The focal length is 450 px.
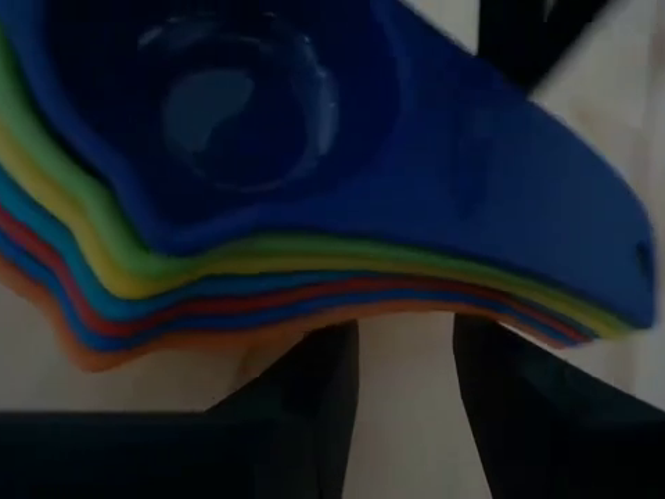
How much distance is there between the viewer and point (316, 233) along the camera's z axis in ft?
0.206

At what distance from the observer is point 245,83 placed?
0.077 metres

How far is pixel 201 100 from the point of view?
0.075 m

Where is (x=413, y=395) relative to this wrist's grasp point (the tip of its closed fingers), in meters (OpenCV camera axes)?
(0.004, 0.024, 0.025)

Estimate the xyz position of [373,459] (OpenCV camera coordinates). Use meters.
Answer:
(0.012, 0.059, 0.124)

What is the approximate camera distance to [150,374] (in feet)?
0.376

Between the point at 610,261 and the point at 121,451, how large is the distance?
3.44 inches

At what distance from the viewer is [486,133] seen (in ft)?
0.248

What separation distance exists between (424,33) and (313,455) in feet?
0.226

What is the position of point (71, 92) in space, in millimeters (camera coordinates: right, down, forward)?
(-35, -21, 63)

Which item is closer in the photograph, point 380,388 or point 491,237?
point 491,237

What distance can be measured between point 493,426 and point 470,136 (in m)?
0.052

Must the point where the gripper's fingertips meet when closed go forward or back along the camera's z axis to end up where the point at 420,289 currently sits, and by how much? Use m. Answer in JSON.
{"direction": "back", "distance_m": 0.035}

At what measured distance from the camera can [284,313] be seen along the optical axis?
0.072 m

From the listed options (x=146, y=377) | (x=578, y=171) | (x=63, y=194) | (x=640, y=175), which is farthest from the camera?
(x=640, y=175)

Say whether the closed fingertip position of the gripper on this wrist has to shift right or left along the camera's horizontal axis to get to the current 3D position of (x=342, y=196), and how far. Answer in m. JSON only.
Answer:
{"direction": "left", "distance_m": 0.019}

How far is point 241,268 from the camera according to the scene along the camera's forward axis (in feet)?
0.210

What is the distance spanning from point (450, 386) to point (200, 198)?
10.3 cm

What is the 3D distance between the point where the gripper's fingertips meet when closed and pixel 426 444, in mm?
44

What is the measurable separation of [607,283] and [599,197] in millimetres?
18

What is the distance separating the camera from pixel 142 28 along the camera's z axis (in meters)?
0.071

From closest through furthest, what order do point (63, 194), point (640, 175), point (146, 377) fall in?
point (63, 194) < point (146, 377) < point (640, 175)

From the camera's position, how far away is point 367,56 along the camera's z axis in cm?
7.4

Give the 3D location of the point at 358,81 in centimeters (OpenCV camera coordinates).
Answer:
(0.4, -2.8, 7.4)

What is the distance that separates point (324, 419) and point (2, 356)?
0.280 feet

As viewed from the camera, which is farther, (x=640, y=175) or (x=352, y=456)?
(x=640, y=175)

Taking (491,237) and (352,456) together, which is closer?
(491,237)
